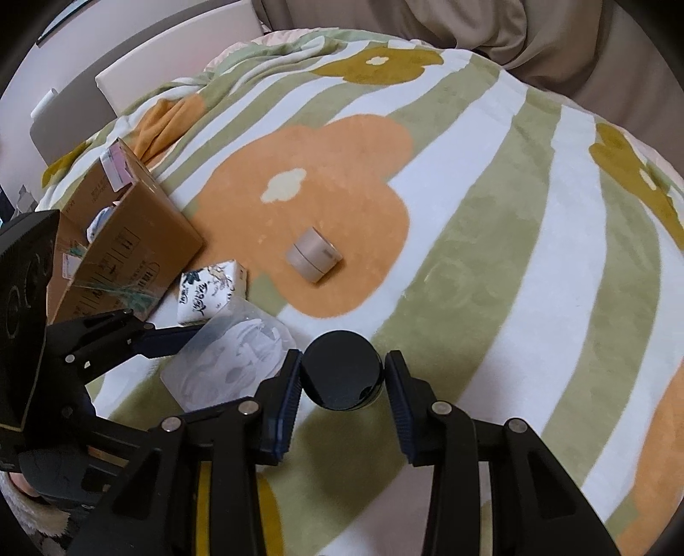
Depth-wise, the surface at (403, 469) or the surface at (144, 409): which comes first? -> the surface at (403, 469)
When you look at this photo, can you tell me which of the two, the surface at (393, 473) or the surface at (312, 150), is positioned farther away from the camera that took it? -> the surface at (312, 150)
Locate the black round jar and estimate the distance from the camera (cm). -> (344, 370), 10 centimetres
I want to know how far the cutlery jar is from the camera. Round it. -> no cutlery jar in view
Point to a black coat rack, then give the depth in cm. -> black coat rack not visible
